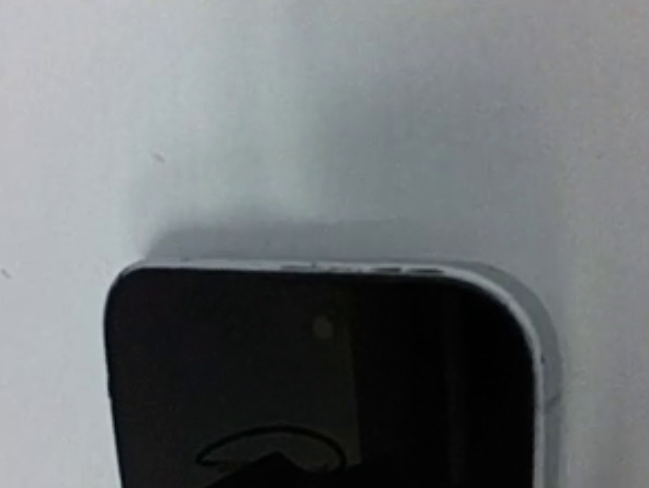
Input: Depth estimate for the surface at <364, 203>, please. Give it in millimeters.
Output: 102 mm
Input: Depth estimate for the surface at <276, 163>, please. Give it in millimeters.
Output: 109 mm
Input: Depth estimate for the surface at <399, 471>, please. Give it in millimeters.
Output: 91 mm
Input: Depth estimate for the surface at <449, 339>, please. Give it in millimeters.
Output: 86 mm
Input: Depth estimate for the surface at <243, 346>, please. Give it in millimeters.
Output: 103 mm
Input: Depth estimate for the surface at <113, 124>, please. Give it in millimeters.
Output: 127 mm
